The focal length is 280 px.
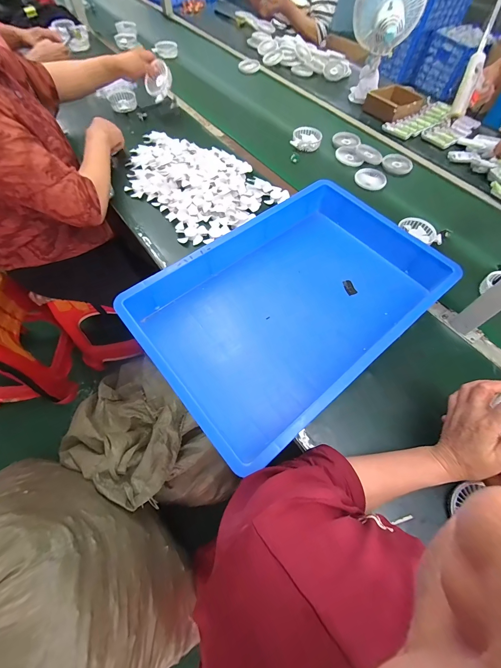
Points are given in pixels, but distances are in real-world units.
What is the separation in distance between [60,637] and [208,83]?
1618 millimetres

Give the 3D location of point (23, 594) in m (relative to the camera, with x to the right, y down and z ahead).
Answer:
(-0.418, 0.481, 0.509)

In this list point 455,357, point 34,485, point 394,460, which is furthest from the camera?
point 34,485

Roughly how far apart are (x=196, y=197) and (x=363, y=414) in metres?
0.619

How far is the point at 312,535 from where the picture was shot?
193 millimetres

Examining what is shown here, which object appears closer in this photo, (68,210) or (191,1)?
(68,210)

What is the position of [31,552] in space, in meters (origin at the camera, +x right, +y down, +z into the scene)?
(-0.431, 0.430, 0.544)

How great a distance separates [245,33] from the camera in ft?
3.950

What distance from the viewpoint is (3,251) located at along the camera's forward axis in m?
0.655

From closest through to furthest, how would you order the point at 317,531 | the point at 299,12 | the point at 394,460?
the point at 317,531, the point at 394,460, the point at 299,12

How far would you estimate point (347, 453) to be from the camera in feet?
1.496

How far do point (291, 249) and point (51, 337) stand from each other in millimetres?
1278

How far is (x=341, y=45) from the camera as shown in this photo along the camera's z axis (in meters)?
1.560

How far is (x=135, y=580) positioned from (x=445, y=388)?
82.0 centimetres

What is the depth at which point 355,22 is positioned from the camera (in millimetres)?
855

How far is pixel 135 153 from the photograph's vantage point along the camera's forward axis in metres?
0.787

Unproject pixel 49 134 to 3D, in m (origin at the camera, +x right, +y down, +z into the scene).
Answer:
(-0.429, -0.426, 0.590)

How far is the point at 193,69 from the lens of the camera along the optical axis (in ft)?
3.539

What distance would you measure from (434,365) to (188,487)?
760mm

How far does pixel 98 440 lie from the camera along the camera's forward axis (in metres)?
0.879

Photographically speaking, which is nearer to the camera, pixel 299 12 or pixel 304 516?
pixel 304 516

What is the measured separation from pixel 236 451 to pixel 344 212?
570 mm

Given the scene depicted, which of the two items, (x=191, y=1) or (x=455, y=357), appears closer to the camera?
(x=455, y=357)
